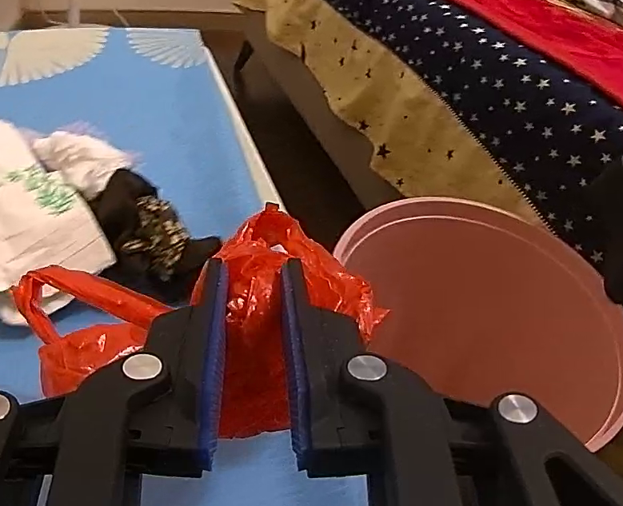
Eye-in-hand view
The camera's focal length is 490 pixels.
The range offset of the surface at x=480, y=73 beyond the red plastic bag at x=256, y=348 is 34.8 cm.
The range offset of the surface at x=500, y=4 beyond the surface at x=14, y=329 is 28.0 cm.
The range offset of the surface at x=501, y=22 beyond the surface at x=134, y=154 is 9.0 cm.
Between the surface at x=529, y=189 and the surface at x=369, y=149, the object deeper in the scene is the surface at x=369, y=149.
